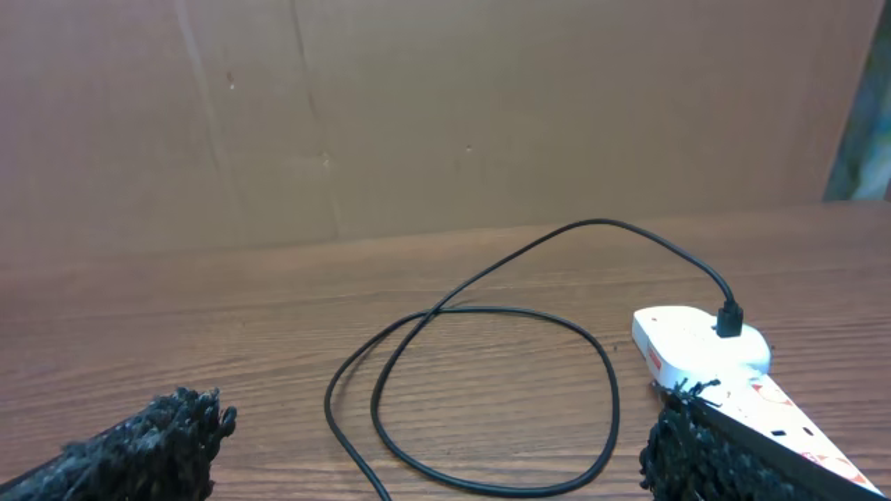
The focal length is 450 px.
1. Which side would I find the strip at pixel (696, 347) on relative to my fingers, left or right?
Right
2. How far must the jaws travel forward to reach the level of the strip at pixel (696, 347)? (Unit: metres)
0.169m
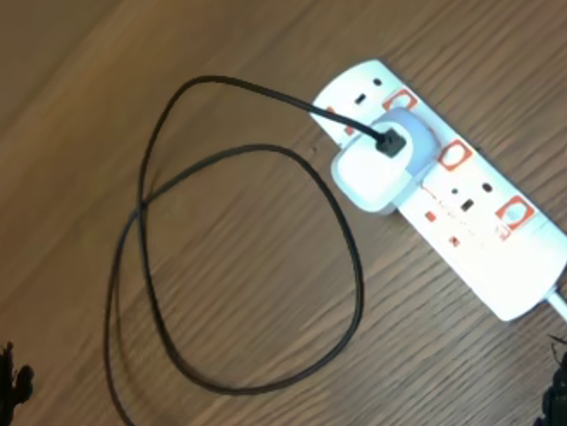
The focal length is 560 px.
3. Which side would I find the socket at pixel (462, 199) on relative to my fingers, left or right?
Right
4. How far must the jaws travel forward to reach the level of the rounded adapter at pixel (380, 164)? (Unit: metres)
0.258m
